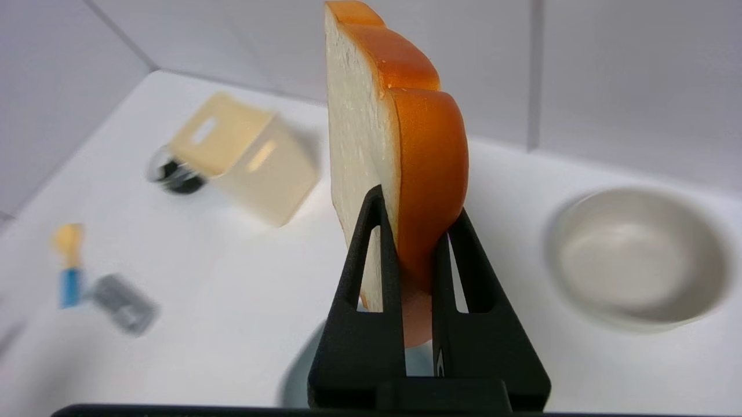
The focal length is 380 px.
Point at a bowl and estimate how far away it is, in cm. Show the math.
Position in the image: (638, 260)
Edges: (614, 322), (665, 195)
Size in the image = sqrt((665 - 614)**2 + (322 - 195)**2) = 137 px
True size ~ 11.4 cm
Depth = focal length * true size / size in the image = 380 * 11.4 / 137 = 31.6 cm
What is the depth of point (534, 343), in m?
0.334
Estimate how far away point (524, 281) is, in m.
0.365
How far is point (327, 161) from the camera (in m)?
0.523
